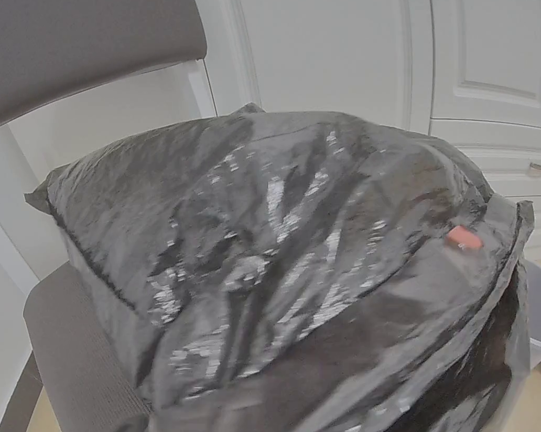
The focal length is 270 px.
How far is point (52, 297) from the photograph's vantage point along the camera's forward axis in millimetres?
199

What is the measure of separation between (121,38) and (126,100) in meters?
0.170

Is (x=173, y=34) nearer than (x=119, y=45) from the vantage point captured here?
No

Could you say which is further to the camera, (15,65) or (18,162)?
(18,162)

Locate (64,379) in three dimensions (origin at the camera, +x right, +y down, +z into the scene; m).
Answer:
(-0.141, 0.114, 0.130)

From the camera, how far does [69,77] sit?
0.731 ft

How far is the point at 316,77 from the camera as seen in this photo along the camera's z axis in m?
0.458

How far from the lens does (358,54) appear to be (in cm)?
44.7

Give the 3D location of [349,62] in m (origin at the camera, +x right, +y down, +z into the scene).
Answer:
(0.141, -0.255, 0.452)

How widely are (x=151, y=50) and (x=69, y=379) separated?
1.202 ft

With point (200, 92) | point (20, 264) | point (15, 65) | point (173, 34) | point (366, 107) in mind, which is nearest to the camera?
point (15, 65)

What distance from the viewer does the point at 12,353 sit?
1.329 ft

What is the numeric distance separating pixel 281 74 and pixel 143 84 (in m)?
0.220

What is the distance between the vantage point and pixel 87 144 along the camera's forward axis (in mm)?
437

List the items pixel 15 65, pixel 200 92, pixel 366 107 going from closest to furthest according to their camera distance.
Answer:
pixel 15 65, pixel 200 92, pixel 366 107

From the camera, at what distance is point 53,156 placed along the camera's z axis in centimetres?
42.8

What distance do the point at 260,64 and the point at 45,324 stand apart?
46.8 centimetres

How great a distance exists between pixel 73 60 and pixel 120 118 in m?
0.217

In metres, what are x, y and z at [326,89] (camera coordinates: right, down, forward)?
(0.101, -0.214, 0.471)

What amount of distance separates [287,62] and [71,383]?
507mm

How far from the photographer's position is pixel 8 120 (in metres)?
0.187

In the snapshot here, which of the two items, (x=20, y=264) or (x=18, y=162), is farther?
(x=18, y=162)

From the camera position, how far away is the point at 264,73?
0.443m
